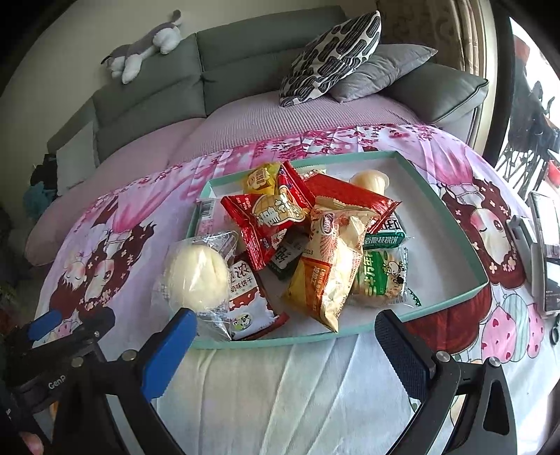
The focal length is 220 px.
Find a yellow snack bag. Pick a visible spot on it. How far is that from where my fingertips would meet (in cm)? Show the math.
Where the fingertips would meet: at (285, 306), depth ≈ 12.9 cm
Yellow snack bag: at (321, 281), depth ≈ 14.4 cm
Ahead = object depth - fingertip depth = 14.4 - 12.9 = 1.5 cm
Right of the fingertips ≈ 2.4 cm
Down from the fingertips ≈ -1.3 cm
Distance = sqrt(ahead^2 + right^2 + down^2) = sqrt(1.5^2 + 2.4^2 + (-1.3)^2) = 3.1 cm
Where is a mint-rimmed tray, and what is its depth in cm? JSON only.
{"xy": [446, 275], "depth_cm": 17.0}
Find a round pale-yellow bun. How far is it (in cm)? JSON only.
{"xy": [197, 275], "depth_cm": 15.3}
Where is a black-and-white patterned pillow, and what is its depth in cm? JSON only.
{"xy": [325, 71], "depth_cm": 43.6}
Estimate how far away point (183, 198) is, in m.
0.341
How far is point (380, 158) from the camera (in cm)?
28.2
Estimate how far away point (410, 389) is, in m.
0.062
